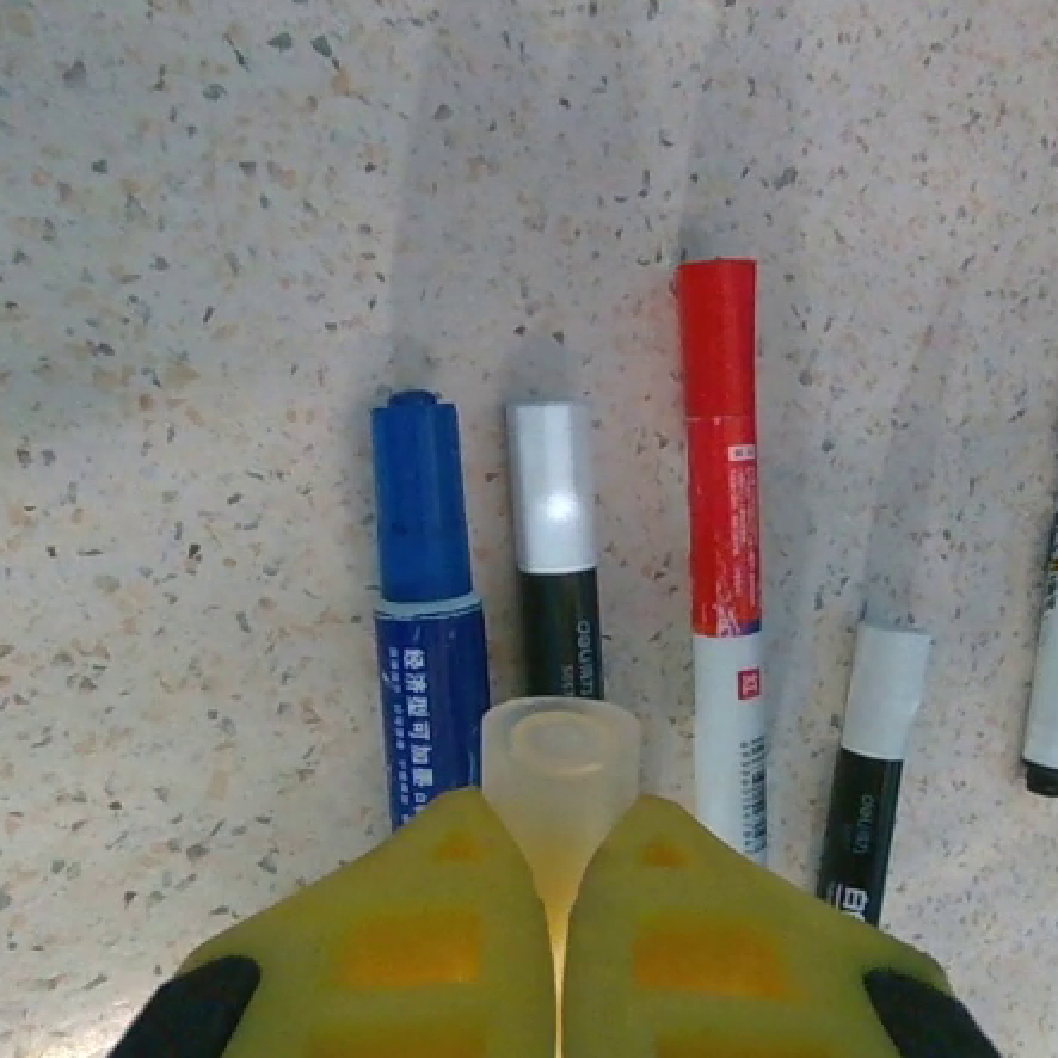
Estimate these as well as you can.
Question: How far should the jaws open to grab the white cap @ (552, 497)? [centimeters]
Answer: 1.5 cm

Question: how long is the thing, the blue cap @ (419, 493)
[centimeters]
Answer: 3.4 cm

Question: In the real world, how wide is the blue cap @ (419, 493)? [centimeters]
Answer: 1.4 cm

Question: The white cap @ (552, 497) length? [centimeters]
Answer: 3.0 cm

